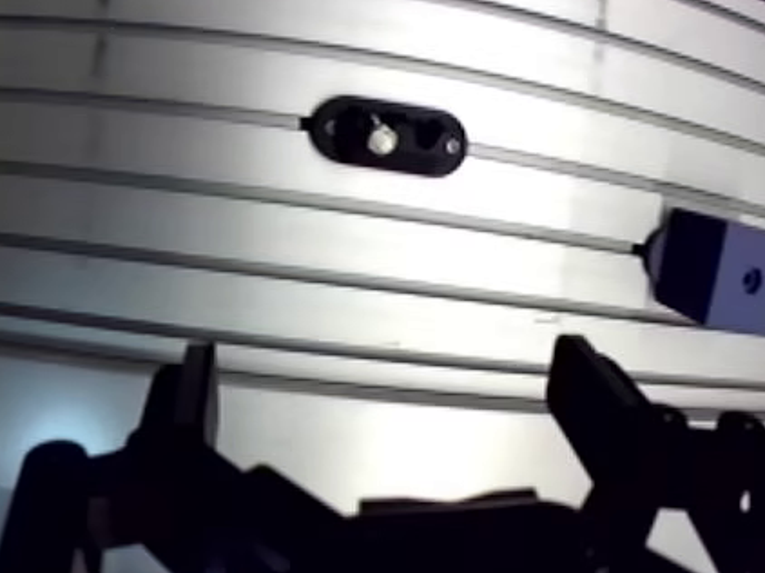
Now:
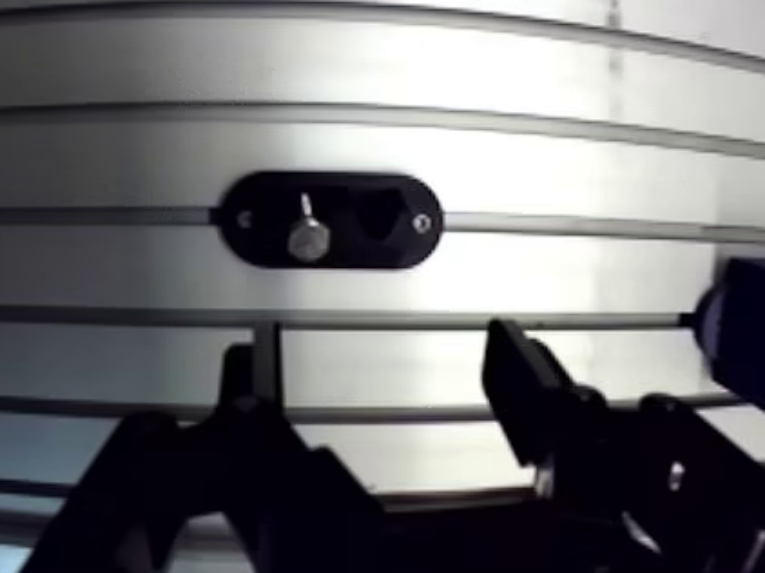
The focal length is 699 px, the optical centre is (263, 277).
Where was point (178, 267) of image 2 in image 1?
[274, 157]
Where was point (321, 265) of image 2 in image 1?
[379, 166]
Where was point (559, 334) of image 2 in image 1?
[542, 245]
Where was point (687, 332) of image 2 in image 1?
[638, 259]
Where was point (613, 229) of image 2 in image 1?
[587, 173]
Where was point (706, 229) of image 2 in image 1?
[657, 183]
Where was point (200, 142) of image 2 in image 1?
[302, 69]
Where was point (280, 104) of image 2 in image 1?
[362, 50]
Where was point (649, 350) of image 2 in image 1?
[608, 267]
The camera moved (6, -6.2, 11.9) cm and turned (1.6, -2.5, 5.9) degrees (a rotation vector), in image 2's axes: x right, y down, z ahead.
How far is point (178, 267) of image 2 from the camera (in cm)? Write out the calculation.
In image 1: (274, 157)
Lens distortion: small
With the camera's turn undone = (274, 157) rotated by (-1.6, 2.5, -5.9) degrees = (293, 175)
Parallax in x = 293 - 178 = 115 px
Pixels from centre = 293 - 263 = 30 px
Depth = (focal length * move right - pixels from centre * move ahead) / parallax = (699 * 6 - 30 * 11.9) / 115 = (4194 - 357) / 115 = 3837 / 115 = 33.4 cm
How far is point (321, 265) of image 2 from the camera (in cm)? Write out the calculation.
In image 1: (379, 166)
Lens distortion: small
With the camera's turn undone = (379, 166) rotated by (-1.6, 2.5, -5.9) degrees = (399, 172)
Parallax in y = 172 - 265 = -93 px
Pixels from centre = 172 - 277 = -105 px
Depth = (focal length * move down - pixels from centre * move ahead) / parallax = (699 * (-6.2) - (-105) * 11.9) / (-93) = (-4333.8 - (-1249.5)) / (-93) = -3084.3 / (-93) = 33.2 cm
